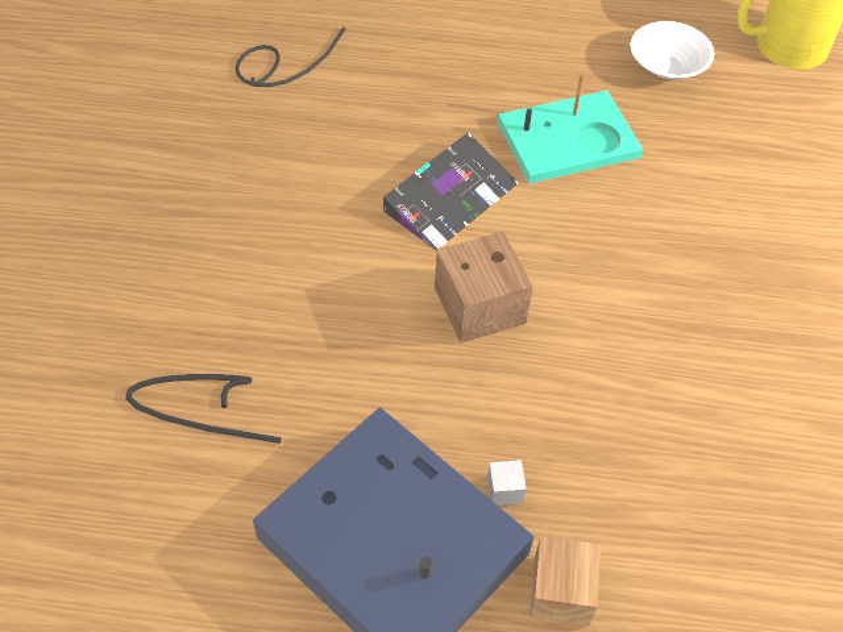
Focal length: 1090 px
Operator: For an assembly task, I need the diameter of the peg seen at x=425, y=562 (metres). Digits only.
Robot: 0.009
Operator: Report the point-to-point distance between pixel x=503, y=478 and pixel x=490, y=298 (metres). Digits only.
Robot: 0.153
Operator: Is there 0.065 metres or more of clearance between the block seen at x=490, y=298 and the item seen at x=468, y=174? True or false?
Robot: false
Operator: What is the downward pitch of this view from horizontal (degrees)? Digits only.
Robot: 55
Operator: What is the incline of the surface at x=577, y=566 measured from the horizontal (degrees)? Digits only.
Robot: 0
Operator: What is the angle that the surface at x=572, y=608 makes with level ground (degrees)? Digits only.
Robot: 88
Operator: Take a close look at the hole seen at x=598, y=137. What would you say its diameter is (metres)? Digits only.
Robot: 0.043
